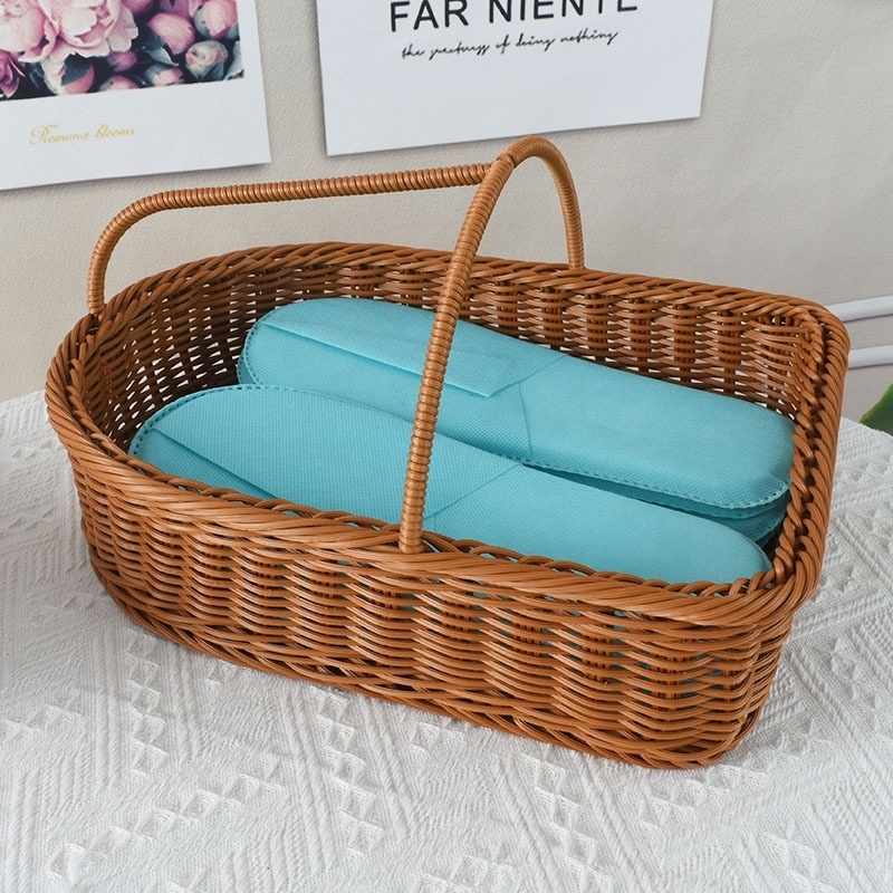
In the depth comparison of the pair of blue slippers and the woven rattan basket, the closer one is the woven rattan basket.
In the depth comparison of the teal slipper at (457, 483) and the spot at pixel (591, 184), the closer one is the teal slipper at (457, 483).
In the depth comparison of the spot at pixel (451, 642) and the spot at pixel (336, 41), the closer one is the spot at pixel (451, 642).
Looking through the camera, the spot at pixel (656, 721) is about 22.1 in away.
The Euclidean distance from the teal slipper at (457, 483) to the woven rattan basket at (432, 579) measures 3.4 in.
